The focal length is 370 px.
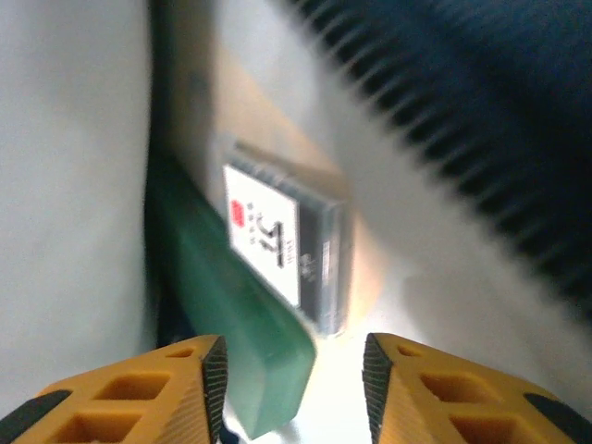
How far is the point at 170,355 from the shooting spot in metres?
0.078

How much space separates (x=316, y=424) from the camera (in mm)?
176

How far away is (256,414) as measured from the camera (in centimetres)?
16.9

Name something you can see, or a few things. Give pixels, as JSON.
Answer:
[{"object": "white label", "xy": [277, 240]}, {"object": "green block", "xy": [240, 314]}]

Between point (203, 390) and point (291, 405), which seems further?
point (291, 405)

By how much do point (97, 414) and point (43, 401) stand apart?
0.034 feet

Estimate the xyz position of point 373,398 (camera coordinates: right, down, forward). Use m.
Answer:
(0.019, 0.042, 0.086)

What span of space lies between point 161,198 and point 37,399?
0.522ft

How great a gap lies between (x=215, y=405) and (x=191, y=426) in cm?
1.7

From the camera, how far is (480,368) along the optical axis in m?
0.071

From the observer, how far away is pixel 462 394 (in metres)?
0.071

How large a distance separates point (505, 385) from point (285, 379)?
4.65 inches

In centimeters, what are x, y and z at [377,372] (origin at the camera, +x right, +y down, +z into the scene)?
(1.9, 3.4, 8.2)

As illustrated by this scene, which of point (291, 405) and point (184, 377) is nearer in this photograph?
point (184, 377)

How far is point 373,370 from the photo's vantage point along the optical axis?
8.6 cm

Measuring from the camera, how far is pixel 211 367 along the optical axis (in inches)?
3.09

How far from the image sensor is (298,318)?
170 millimetres

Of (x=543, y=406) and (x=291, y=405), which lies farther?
(x=291, y=405)
